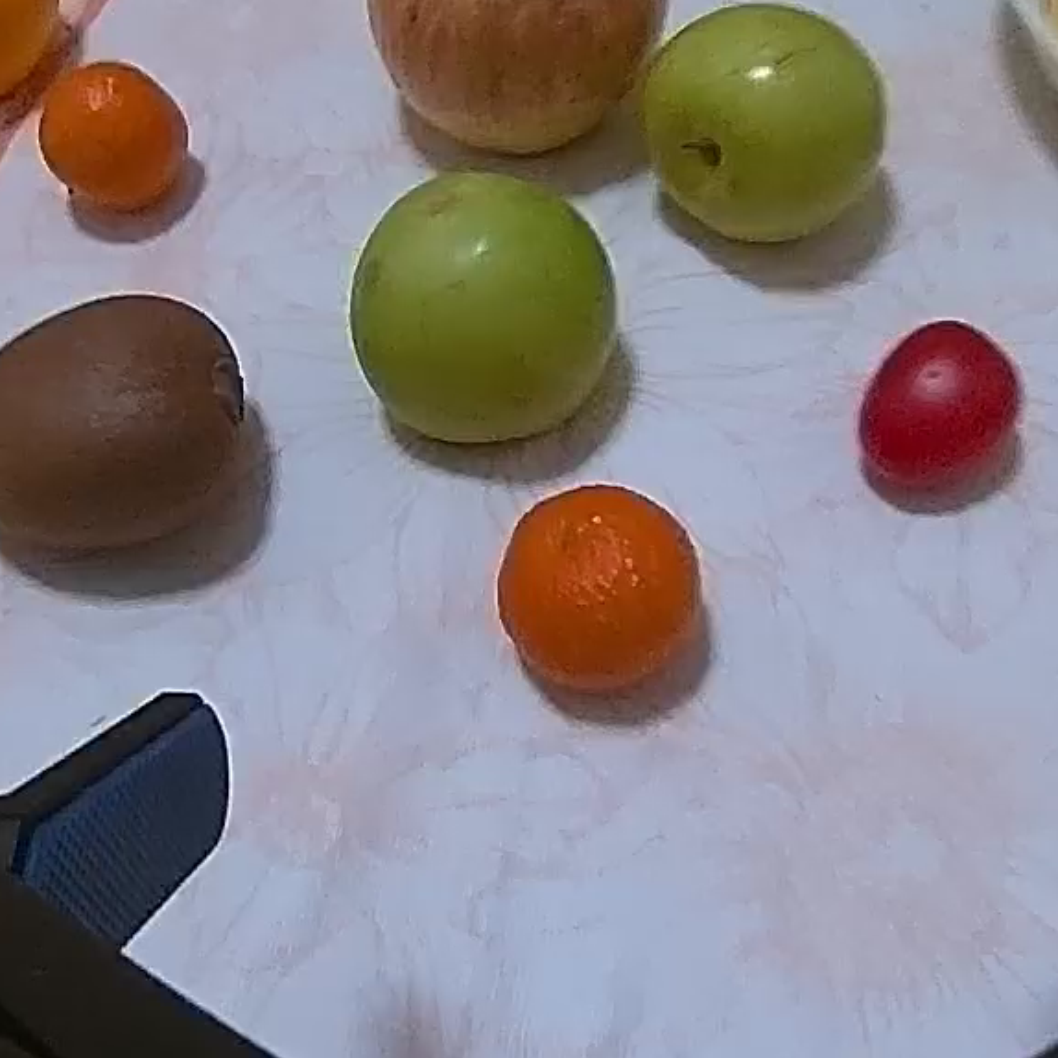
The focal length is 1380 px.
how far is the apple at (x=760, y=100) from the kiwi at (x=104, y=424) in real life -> Approximately 14.8 cm.
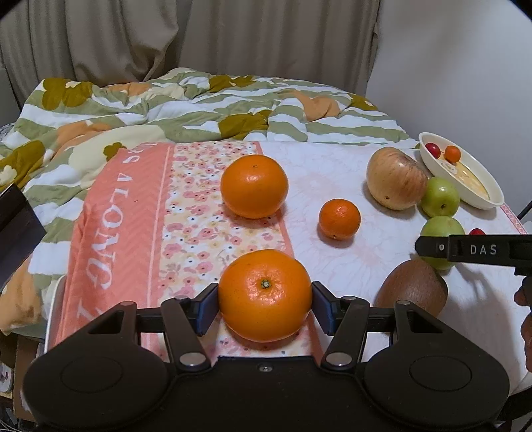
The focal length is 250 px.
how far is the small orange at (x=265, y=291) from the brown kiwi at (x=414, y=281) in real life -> Approximately 11.2 cm.
